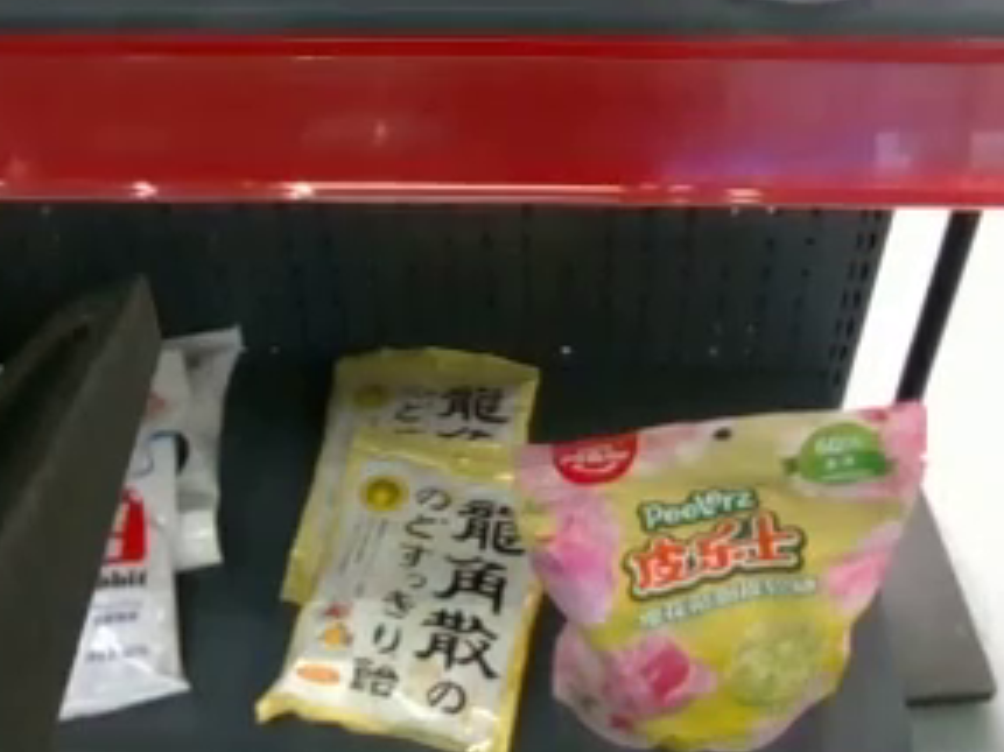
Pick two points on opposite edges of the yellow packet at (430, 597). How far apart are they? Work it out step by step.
Actual span: about 12.0 cm
Edge pixels: (320, 574), (532, 619)
Span in pixels = sqrt((532 - 320)^2 + (619 - 574)^2) = 217 px
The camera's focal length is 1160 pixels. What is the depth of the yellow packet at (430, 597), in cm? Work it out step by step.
Depth = focal length * actual span / span in pixels = 1160 * 12.0 / 217 = 64.1 cm
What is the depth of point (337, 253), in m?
0.745
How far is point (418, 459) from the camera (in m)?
0.697
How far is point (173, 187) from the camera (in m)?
0.284
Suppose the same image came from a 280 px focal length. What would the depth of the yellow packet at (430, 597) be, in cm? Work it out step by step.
Depth = focal length * actual span / span in pixels = 280 * 12.0 / 217 = 15.5 cm
